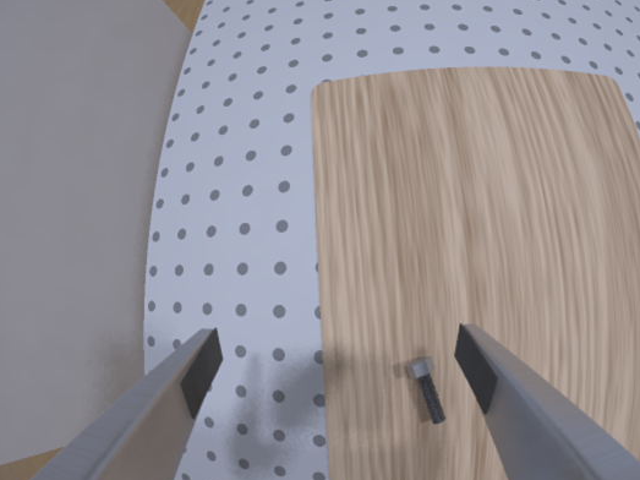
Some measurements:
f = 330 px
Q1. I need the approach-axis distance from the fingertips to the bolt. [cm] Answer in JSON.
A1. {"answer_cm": 3.4}

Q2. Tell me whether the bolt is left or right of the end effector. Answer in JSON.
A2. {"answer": "right"}

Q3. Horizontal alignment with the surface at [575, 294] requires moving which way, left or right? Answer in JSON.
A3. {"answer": "right"}

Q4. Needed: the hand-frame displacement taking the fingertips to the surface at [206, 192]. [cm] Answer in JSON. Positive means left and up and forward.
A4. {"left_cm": 9.1, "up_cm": 4.1, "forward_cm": 12.4}

